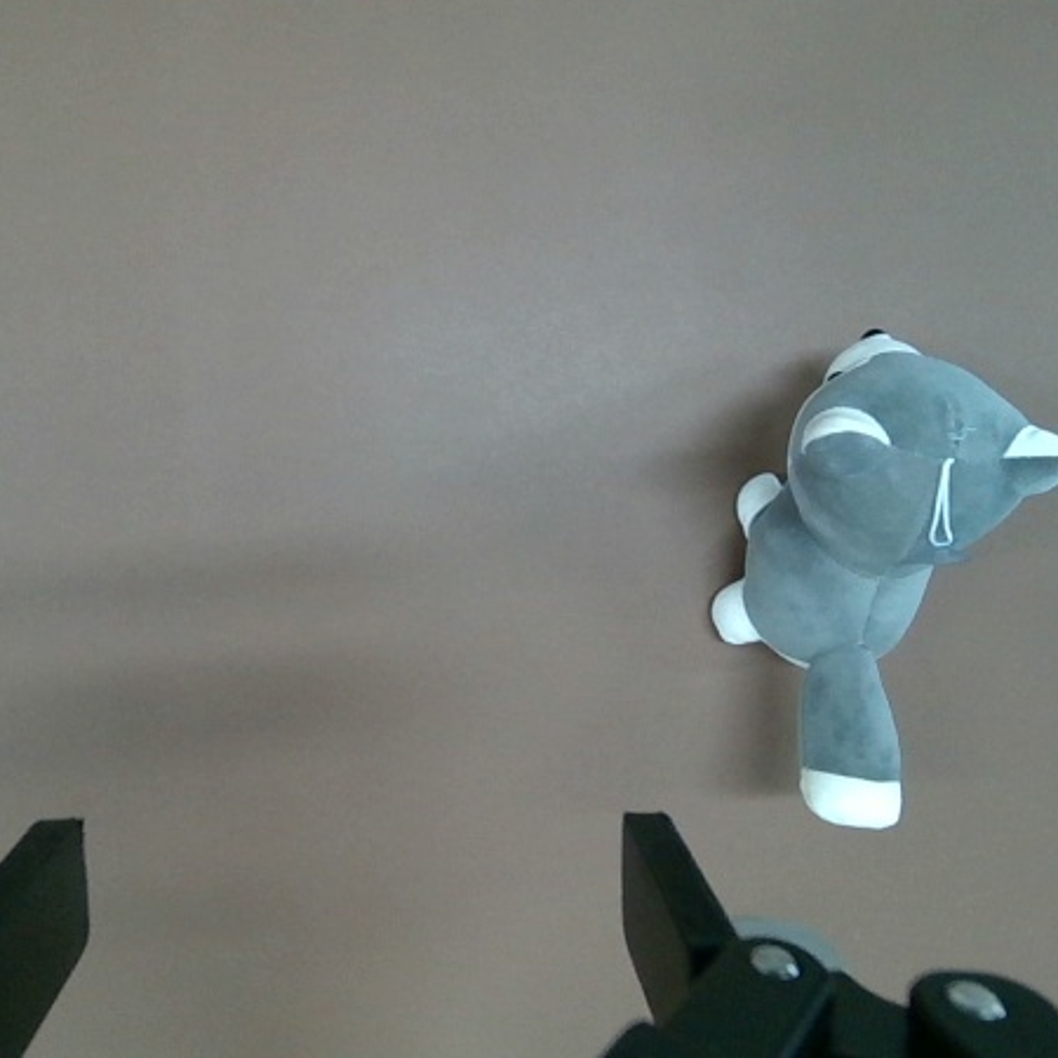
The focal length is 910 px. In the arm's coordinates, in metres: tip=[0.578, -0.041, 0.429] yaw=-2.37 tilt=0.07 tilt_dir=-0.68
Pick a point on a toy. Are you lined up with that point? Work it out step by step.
Toy: at (913, 457)
Going straight down, the gripper lands at: (398, 556)
Gap right in the picture ≈ 0.259 m
Gap up in the picture ≈ 0.064 m
Picture right, in the arm's axes = (cos(yaw), sin(yaw)) = (cos(-2.37), sin(-2.37)) = (-0.717, -0.697)
Picture up, in the arm's axes = (-sin(yaw), cos(yaw)) = (0.697, -0.717)
Move = gap right × picture right + gap up × picture up = 0.259 × (-0.717, -0.697) + 0.064 × (0.697, -0.717) = (-0.141, -0.226) m
Target = tip + move = (0.578, -0.041) + (-0.141, -0.226) = (0.437, -0.267) m
Distance to move = √((-0.141)² + (-0.226)²) = 0.266 m
Lined up (within 0.02 m)? 0.266 ≥ 0.02, so no
